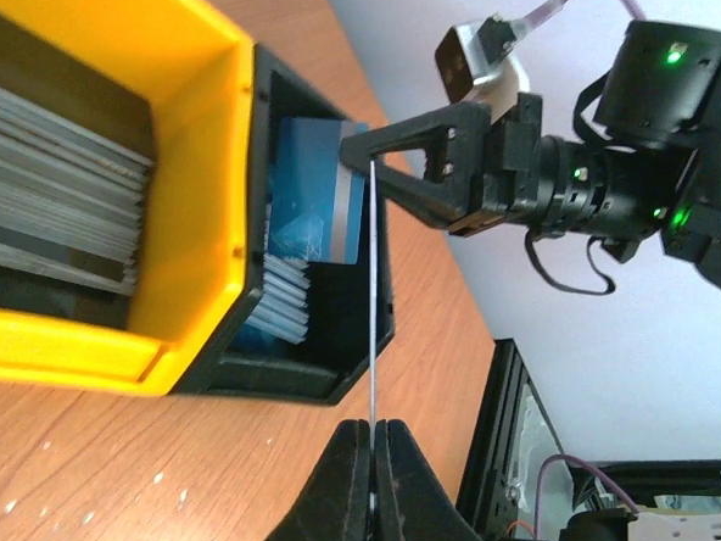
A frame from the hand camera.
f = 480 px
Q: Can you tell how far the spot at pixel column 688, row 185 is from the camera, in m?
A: 0.263 metres
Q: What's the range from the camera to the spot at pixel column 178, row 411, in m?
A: 0.251 metres
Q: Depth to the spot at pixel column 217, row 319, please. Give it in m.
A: 0.206 metres
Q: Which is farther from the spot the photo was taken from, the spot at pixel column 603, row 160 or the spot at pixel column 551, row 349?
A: The spot at pixel column 551, row 349
